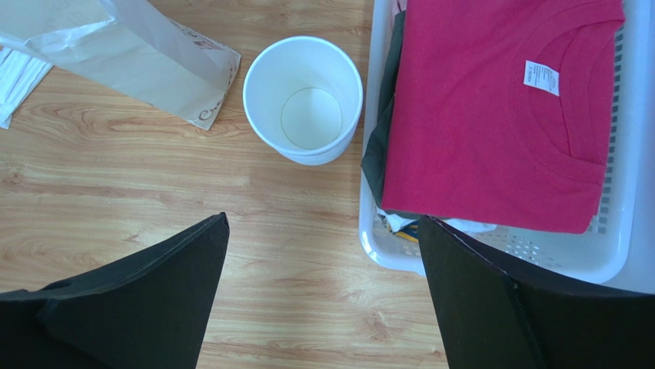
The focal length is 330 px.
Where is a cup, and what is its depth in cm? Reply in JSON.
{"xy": [303, 92], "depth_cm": 33.0}
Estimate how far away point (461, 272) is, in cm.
10.3
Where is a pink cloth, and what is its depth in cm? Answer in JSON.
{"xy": [499, 145], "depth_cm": 31.0}
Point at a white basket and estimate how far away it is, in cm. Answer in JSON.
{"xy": [587, 255], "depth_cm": 33.4}
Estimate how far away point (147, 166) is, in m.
0.461
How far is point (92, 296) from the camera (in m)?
0.064
